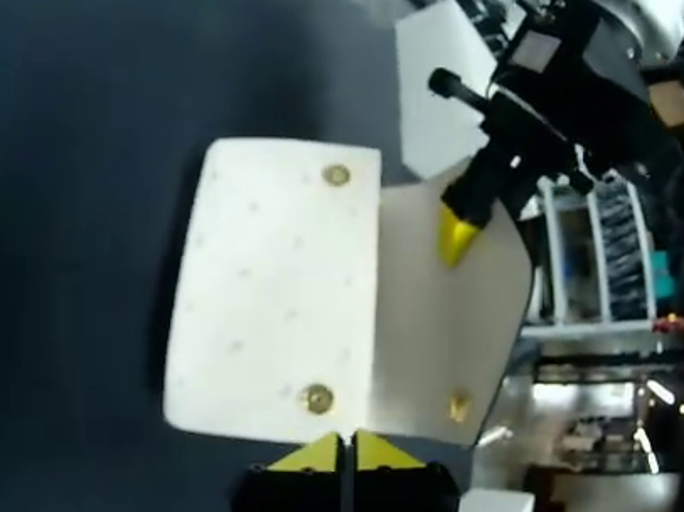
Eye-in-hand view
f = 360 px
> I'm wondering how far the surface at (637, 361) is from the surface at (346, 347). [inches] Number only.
106.2
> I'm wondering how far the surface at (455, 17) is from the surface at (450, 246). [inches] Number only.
21.5
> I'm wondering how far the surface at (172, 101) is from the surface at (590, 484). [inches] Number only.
170.3
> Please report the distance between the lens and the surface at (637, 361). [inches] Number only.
70.7
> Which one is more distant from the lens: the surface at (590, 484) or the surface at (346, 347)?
surface at (590, 484)
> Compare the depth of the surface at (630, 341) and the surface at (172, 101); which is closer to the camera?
surface at (172, 101)
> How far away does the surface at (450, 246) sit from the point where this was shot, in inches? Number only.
8.8
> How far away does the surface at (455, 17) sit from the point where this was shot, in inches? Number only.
20.6
